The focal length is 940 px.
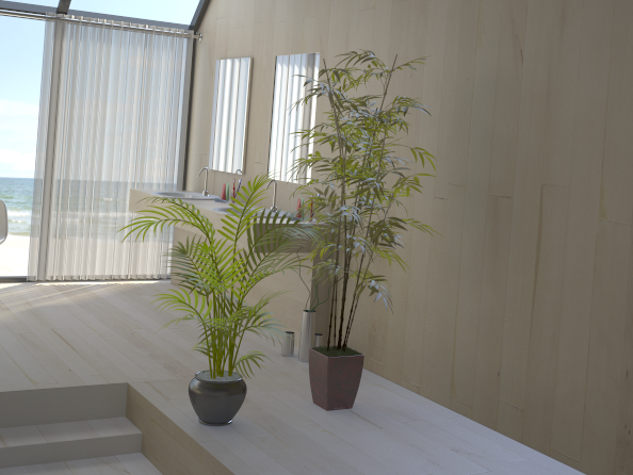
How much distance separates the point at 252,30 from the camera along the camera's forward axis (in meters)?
6.94

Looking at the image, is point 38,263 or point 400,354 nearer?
point 400,354

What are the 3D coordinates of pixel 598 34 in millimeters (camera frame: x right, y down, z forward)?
(1185, -851, 3850)

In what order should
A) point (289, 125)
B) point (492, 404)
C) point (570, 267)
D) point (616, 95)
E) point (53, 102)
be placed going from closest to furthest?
point (616, 95) → point (570, 267) → point (492, 404) → point (289, 125) → point (53, 102)

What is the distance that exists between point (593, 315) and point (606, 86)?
95 cm

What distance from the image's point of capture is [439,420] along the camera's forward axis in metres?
4.58

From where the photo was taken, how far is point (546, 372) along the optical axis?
4151 mm

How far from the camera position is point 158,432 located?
4489 millimetres

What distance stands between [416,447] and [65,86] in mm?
4504

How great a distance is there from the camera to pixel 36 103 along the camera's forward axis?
17103 millimetres

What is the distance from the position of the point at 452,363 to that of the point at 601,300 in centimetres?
109

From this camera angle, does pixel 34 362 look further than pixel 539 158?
Yes

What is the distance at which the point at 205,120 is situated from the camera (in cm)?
771

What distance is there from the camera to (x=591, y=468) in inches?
154

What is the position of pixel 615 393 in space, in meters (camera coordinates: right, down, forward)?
(1.20, 0.62, 3.79)

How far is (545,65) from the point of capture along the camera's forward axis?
13.6 ft

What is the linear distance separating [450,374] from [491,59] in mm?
1580

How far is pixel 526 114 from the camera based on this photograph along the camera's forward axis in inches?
167

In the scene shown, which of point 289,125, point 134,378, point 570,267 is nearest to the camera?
point 570,267

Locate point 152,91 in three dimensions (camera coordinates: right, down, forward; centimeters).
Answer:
(-134, -120, 774)

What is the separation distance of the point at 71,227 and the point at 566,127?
4.66 metres

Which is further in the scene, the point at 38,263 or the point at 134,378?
the point at 38,263

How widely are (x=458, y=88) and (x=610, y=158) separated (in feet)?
3.64
